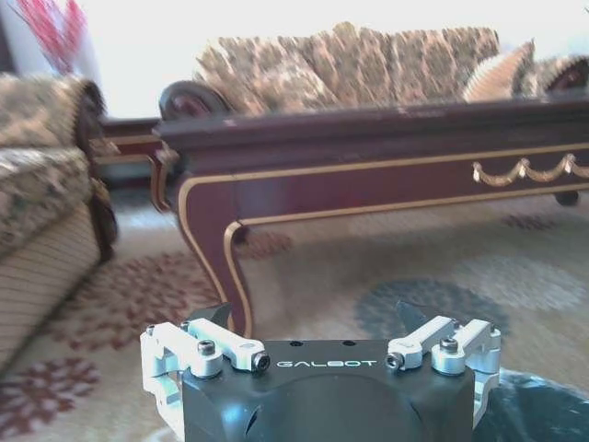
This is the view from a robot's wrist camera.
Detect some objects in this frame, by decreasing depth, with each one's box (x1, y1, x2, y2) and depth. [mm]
1. floral cushion: [391, 28, 499, 105]; 2384 mm
2. floral sofa: [160, 22, 589, 120]; 2343 mm
3. striped beige cushion: [463, 41, 535, 102]; 2130 mm
4. dark wooden side table: [97, 119, 178, 212]; 1797 mm
5. floral cushion: [0, 75, 103, 147]; 1115 mm
6. floral sofa: [0, 76, 116, 367]; 1020 mm
7. floral cushion: [0, 147, 91, 257]; 829 mm
8. dark wooden side table: [156, 96, 589, 336]; 690 mm

